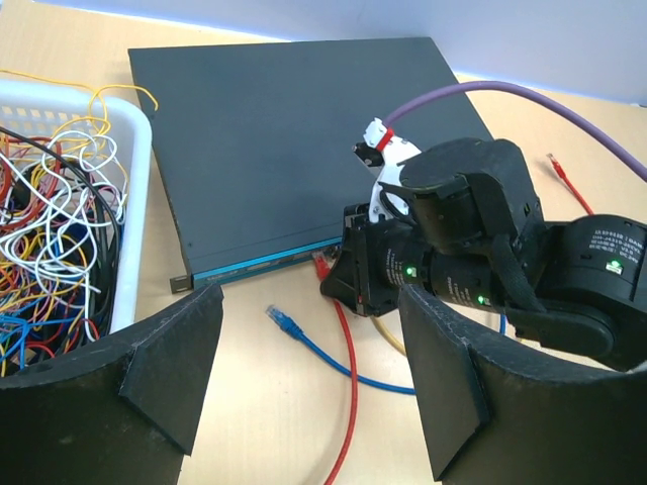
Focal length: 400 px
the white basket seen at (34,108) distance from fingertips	32.0 cm.
